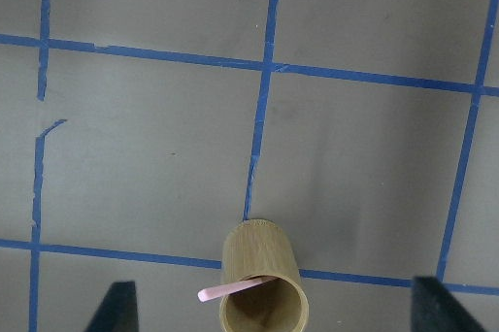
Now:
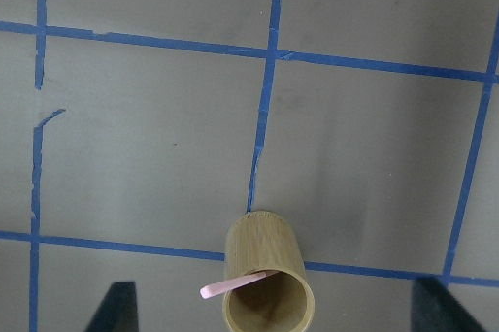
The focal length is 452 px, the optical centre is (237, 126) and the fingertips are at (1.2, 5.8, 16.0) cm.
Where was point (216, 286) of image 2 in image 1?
[213, 290]
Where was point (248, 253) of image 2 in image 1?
[244, 260]
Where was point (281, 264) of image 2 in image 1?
[276, 270]
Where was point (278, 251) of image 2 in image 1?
[273, 258]
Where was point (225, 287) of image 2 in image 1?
[222, 292]
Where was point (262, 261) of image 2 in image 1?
[258, 268]
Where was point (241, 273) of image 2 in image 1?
[237, 279]
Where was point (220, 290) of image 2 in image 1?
[218, 294]
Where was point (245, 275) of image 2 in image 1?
[241, 280]
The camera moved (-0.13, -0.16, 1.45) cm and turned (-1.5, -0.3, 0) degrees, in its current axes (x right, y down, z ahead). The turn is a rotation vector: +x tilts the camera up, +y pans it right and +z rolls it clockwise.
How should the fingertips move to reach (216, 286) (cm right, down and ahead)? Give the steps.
Same point in image 1: (213, 290)
Lens distortion: small
Corrected for the turn = (213, 290) rotated by (1.5, 0.3, 0) degrees = (216, 277)
Shift in y = 277 - 286 = -9 px, too small to triangulate
Estimated depth: about 34.7 cm
Right of the camera = (x - centre x) * depth / focal length = (216 - 237) * 34.7 / 452 = -1.6 cm
Down from the camera = (y - centre y) * depth / focal length = (286 - 126) * 34.7 / 452 = 12.3 cm
Offset = (right, down, depth) - fingertips = (-1.6, 12.3, 34.7) - (1.2, 5.8, 16.0) = (-2.8, 6.5, 18.7) cm
Between the fingers? no
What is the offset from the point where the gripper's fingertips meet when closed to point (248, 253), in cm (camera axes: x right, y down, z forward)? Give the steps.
Same point in image 1: (244, 260)
Lens distortion: small
Corrected for the turn = (244, 260) rotated by (1.5, 0.3, 0) degrees = (246, 247)
Shift in y = 247 - 253 = -6 px, too small to triangulate
Estimated depth: about 42.0 cm
Right of the camera: about 0.9 cm
Down from the camera: about 11.9 cm
Offset = (right, down, depth) - fingertips = (0.9, 11.9, 42.0) - (1.2, 5.8, 16.0) = (-0.3, 6.1, 26.0) cm
Between the fingers? no
